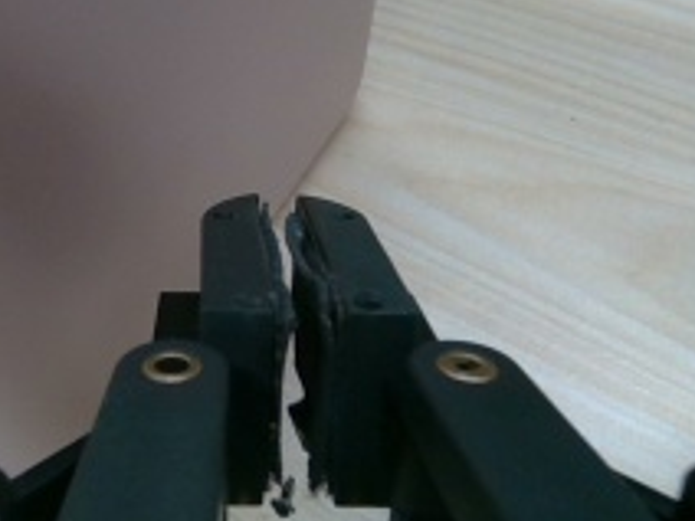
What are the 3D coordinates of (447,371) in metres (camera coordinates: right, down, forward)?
(0.009, 0.011, 0.073)

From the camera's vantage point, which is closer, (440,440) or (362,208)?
(440,440)

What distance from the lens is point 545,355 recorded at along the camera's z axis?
0.17 meters

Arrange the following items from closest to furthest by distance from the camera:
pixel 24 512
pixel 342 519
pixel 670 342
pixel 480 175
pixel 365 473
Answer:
pixel 24 512 → pixel 365 473 → pixel 342 519 → pixel 670 342 → pixel 480 175

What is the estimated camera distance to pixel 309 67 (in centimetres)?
16.1

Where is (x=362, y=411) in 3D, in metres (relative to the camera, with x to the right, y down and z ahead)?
(0.001, 0.016, 0.079)

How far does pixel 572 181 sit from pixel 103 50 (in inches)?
6.04

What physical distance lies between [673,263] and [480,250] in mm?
45

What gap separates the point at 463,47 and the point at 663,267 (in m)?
0.09

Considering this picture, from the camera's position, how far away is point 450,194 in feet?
0.64

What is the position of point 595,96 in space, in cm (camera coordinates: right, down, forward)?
(7.1, -4.9, 22.2)

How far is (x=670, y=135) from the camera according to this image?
21.5cm

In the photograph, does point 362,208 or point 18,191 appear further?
point 362,208

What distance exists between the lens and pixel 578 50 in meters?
0.23

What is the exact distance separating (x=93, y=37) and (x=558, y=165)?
157 mm

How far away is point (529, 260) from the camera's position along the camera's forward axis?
0.18 metres

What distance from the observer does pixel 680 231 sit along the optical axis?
195 millimetres

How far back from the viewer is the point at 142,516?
51 millimetres

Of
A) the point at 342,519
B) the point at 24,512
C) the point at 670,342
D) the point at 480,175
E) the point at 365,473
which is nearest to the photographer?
the point at 24,512

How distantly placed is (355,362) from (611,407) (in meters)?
0.10

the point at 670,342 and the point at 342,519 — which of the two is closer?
the point at 342,519

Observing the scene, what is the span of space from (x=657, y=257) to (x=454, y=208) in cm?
4.9

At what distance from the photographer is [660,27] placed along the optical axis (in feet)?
0.80
